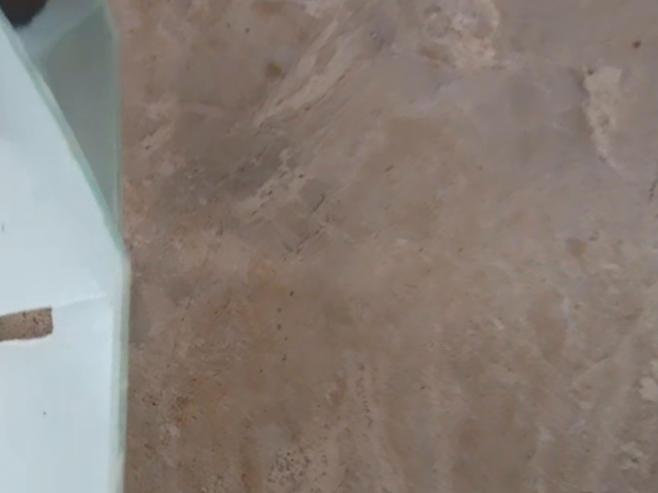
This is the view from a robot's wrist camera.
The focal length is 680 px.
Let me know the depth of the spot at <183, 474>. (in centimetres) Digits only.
17.6

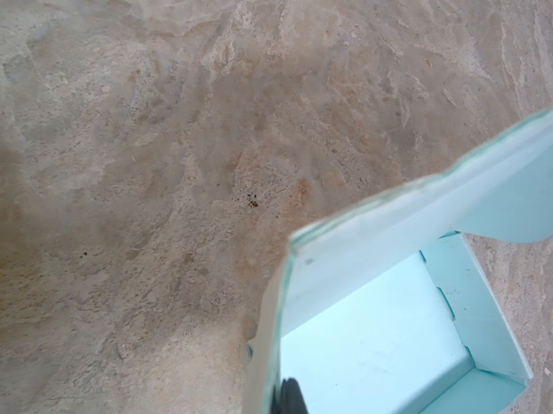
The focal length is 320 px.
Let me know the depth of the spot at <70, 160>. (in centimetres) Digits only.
21.3

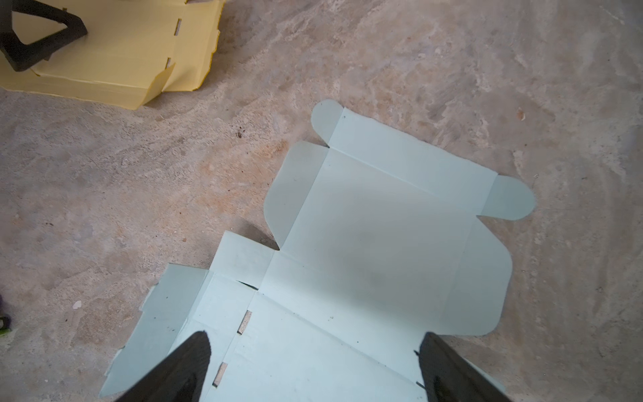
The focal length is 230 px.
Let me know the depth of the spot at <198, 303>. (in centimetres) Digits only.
20.0

